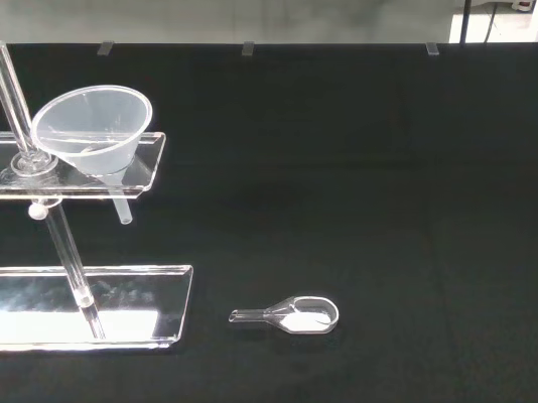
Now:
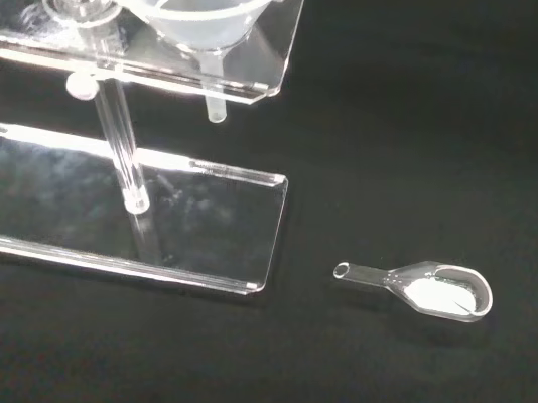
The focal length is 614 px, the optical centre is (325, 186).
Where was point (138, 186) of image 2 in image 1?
[84, 286]
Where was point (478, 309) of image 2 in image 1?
[331, 323]
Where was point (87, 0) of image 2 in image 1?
[36, 161]
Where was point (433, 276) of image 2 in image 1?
[298, 307]
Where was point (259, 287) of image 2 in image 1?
[176, 338]
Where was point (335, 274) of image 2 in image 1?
[229, 319]
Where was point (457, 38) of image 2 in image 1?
[310, 156]
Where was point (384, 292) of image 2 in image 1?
[266, 326]
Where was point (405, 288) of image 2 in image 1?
[281, 320]
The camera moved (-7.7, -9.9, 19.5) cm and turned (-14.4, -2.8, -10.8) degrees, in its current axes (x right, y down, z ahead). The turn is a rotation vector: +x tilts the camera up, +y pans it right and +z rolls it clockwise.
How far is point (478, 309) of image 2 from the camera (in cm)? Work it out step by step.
Same point in image 1: (331, 323)
Lens distortion: small
With the camera's turn undone = (331, 323) rotated by (14.4, 2.8, 10.8) degrees = (350, 169)
Parallax in y = 169 - 309 = -140 px
Pixels from centre = 169 - 186 = -17 px
Depth = (focal length * move down - pixels from centre * move ahead) / parallax = (614 * (-9.9) - (-17) * 19.5) / (-140) = (-6078.6 - (-331.5)) / (-140) = -5747.1 / (-140) = 41.1 cm
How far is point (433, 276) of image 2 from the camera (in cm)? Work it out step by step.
Same point in image 1: (298, 307)
Lens distortion: small
With the camera's turn undone = (298, 307) rotated by (14.4, 2.8, 10.8) degrees = (321, 148)
Parallax in y = 148 - 276 = -128 px
Pixels from centre = 148 - 186 = -38 px
Depth = (focal length * move down - pixels from centre * move ahead) / parallax = (614 * (-9.9) - (-38) * 19.5) / (-128) = (-6078.6 - (-741)) / (-128) = -5337.6 / (-128) = 41.7 cm
